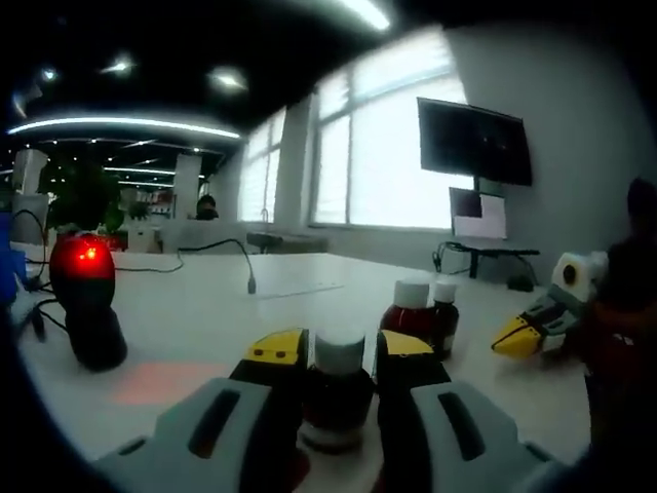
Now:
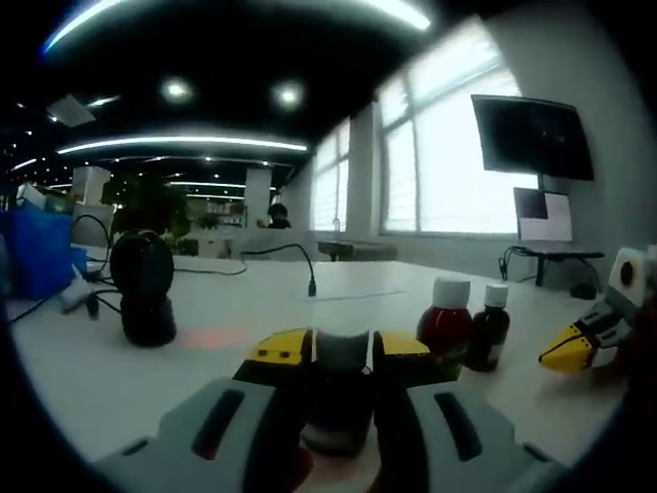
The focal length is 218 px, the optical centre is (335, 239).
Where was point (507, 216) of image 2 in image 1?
[440, 212]
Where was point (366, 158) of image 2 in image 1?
[299, 150]
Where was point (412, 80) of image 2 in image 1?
[355, 76]
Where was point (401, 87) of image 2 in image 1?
[344, 82]
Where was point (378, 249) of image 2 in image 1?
[308, 241]
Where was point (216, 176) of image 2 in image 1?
[147, 161]
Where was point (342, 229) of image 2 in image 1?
[270, 220]
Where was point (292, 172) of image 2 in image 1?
[222, 159]
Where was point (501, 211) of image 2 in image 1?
[434, 207]
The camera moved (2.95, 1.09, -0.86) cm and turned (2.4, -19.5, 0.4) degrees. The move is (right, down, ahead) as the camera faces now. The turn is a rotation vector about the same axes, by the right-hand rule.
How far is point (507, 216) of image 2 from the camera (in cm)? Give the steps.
In image 1: (440, 212)
Lens distortion: too large to triangulate
Depth ≈ 107.3 cm
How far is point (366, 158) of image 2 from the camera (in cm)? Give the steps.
In image 1: (299, 150)
Lens distortion: too large to triangulate
Depth ≈ 263.3 cm
